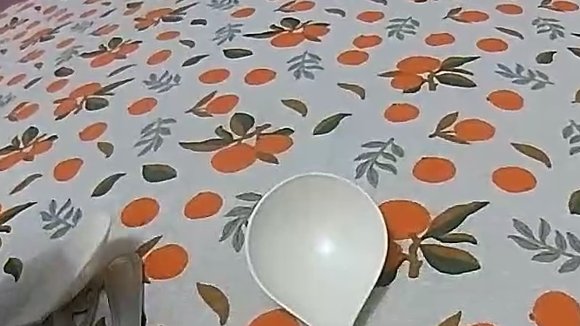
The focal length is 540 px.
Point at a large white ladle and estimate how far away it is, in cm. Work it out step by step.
Position in the image: (318, 234)
Edge pixels: (252, 275), (372, 290)
Size in pixels = √((372 − 252)² + (290 − 275)²) = 121 px
Physical size ≈ 4.6 cm
Depth = focal length × physical size ÷ size in pixels = 540 × 4.6 ÷ 121 = 20.5 cm
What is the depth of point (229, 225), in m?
0.25
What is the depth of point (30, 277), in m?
0.26
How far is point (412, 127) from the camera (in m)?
0.27
